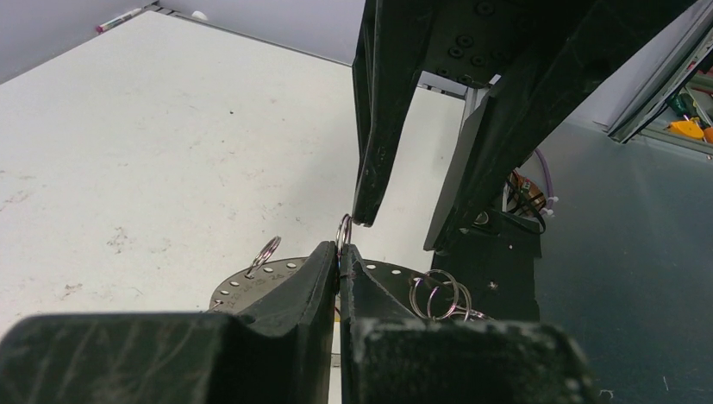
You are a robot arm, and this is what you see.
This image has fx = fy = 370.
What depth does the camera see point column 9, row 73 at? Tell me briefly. Depth: 60.0cm.
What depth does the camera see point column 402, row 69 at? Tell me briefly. Depth: 11.8cm.
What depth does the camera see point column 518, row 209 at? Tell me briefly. Depth: 55.1cm.
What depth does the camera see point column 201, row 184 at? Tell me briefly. Depth: 49.5cm.
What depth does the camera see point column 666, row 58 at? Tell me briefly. Depth: 62.6cm.
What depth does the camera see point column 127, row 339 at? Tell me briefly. Depth: 3.2cm.
